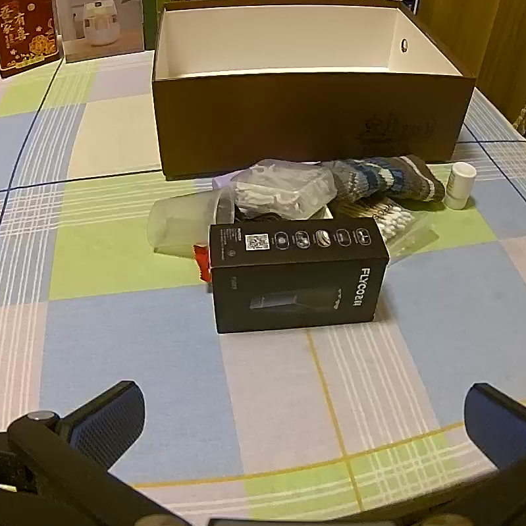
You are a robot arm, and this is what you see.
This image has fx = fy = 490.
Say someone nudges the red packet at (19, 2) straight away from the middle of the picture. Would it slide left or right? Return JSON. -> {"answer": "left"}
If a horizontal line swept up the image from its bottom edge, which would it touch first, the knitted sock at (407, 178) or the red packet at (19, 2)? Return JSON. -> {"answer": "the knitted sock"}
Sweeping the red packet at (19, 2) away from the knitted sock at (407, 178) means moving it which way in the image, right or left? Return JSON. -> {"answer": "left"}
